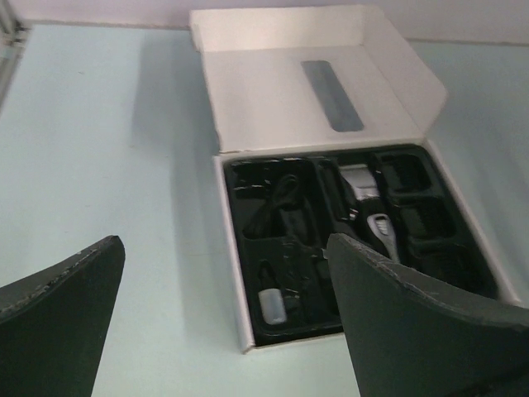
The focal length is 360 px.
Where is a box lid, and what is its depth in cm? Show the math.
Location: (280, 112)
Endpoints: (206, 81), (433, 74)
Size in pixels = √((433 − 206)² + (81 − 74)²) = 227 px
True size ≈ 28.6 cm
Depth = focal length × true size ÷ size in pixels = 360 × 28.6 ÷ 227 = 45.4 cm
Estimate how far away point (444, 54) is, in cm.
62.2
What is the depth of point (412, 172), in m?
0.423
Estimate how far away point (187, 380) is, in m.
0.343
